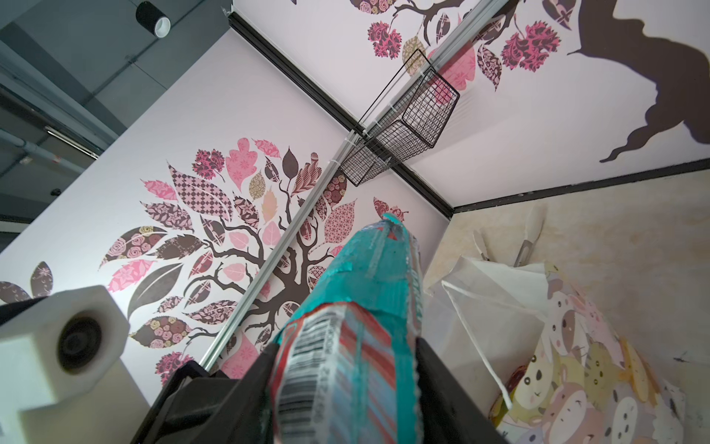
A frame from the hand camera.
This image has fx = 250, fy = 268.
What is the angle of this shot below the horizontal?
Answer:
14°
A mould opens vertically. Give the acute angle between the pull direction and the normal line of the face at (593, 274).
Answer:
0°
